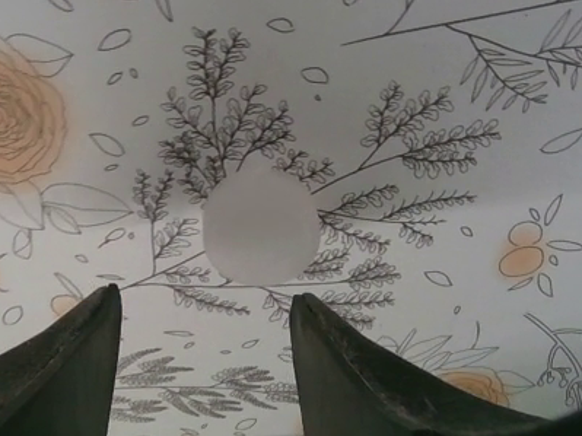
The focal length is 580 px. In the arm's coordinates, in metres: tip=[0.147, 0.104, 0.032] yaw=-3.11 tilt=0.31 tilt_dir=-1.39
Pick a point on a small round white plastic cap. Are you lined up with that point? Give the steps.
Small round white plastic cap: at (258, 215)
Going straight down, the gripper lands at: (210, 249)
Offset right in the picture ≈ 0.013 m
Offset up in the picture ≈ 0.013 m
Picture right, in the arm's axes = (cos(yaw), sin(yaw)) = (cos(-3.11), sin(-3.11)) = (-1.000, -0.032)
Picture up, in the arm's axes = (-sin(yaw), cos(yaw)) = (0.032, -1.000)
Move = offset right × picture right + offset up × picture up = 0.013 × (-1.000, -0.032) + 0.013 × (0.032, -1.000) = (-0.013, -0.013) m
Goal = tip + move = (0.147, 0.104) + (-0.013, -0.013) = (0.134, 0.091) m
Length of the move = √((-0.013)² + (-0.013)²) = 0.018 m
Lined up (within 0.02 m)? 0.018 < 0.02, so yes
